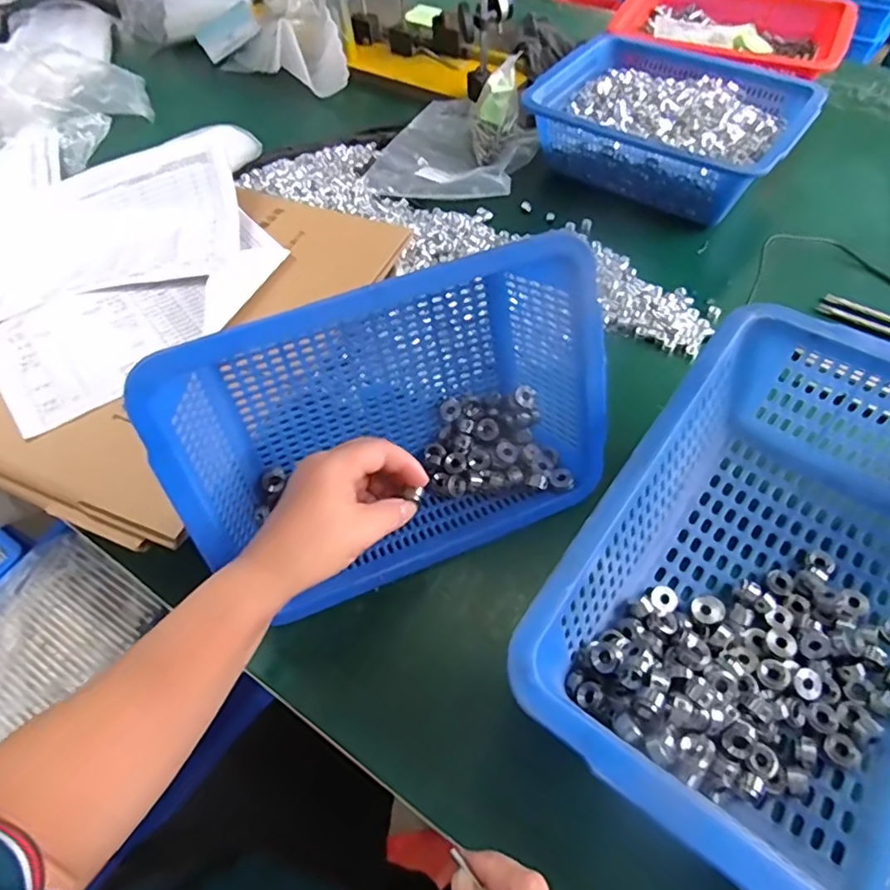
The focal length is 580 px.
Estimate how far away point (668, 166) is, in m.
0.701
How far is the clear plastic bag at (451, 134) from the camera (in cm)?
76.2
